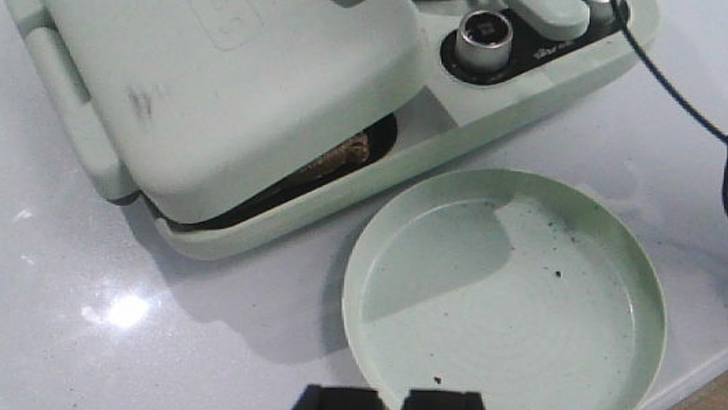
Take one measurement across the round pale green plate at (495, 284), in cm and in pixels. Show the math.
True span ≈ 18.4 cm
Edge pixels: (354, 250), (657, 367)
Span in the image = √((657 − 354)² + (367 − 250)²) = 325 px
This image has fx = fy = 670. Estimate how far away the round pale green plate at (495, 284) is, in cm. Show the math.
Distance from the camera = focal length × true span ÷ span in the image = 670 × 18.4 ÷ 325 = 37.9 cm
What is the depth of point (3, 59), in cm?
48.0
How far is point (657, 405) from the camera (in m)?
0.378
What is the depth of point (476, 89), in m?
0.402
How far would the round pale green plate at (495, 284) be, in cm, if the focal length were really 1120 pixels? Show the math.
Distance from the camera = focal length × true span ÷ span in the image = 1120 × 18.4 ÷ 325 = 63.4 cm
